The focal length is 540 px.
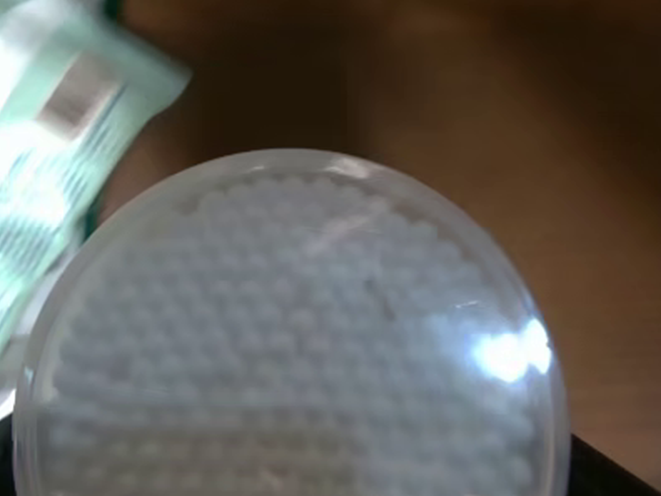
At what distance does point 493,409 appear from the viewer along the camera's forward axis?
0.077 m

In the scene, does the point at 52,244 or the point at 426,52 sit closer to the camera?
the point at 52,244

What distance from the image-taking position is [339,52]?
0.209 meters

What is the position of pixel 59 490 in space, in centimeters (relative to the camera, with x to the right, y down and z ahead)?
(-3.5, 3.2, 6.7)

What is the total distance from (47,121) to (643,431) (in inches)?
10.63

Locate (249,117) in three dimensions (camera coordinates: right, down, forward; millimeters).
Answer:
(-31, -49, 205)

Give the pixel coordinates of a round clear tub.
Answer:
[291, 376]

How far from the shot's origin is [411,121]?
217 millimetres

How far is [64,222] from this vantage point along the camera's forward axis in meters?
0.174

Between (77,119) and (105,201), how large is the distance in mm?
38

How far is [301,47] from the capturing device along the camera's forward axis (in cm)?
20.6

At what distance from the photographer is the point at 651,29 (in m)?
0.233

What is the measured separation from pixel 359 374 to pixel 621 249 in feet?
0.666

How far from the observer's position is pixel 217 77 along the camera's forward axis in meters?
0.201

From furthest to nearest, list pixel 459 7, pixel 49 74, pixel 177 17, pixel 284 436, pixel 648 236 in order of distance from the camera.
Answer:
pixel 648 236 → pixel 459 7 → pixel 177 17 → pixel 49 74 → pixel 284 436

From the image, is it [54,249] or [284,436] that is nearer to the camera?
[284,436]

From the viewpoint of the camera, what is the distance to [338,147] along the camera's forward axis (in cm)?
21.2

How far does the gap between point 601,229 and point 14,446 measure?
0.759 ft
